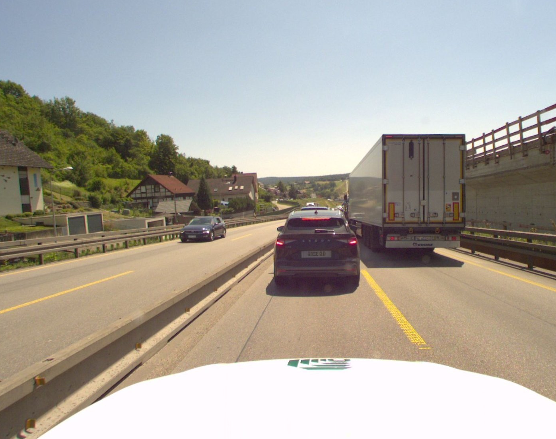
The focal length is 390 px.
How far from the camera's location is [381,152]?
472 inches

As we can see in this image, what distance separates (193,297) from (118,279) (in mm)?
4837

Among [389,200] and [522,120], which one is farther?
[522,120]

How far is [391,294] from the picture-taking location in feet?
22.5

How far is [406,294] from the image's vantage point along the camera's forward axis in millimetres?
7011

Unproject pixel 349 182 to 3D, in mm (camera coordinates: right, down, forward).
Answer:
(4878, -2382, 24945)

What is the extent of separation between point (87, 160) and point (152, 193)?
15257 mm

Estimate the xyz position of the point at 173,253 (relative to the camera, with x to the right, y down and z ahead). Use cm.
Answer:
(-426, 139, 1674)

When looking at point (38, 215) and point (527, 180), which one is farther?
point (38, 215)

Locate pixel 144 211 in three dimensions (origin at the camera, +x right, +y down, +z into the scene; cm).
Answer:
(-2325, -140, 7158)

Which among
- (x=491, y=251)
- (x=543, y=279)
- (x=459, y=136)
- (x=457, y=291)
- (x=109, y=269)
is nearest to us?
(x=457, y=291)

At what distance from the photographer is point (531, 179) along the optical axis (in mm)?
16796

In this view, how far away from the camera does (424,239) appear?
11.6 meters

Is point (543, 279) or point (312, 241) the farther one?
point (543, 279)

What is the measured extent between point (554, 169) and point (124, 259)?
663 inches

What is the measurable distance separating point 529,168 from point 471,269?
29.1 ft

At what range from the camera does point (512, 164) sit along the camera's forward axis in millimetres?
17047

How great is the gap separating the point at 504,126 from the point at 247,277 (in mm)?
14942

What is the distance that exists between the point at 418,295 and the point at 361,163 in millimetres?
11952

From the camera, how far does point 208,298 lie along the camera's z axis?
6681mm

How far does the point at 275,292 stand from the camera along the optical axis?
7.47m

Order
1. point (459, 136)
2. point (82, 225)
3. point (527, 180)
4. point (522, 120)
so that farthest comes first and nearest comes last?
1. point (82, 225)
2. point (527, 180)
3. point (522, 120)
4. point (459, 136)

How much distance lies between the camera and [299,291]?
7.53 metres
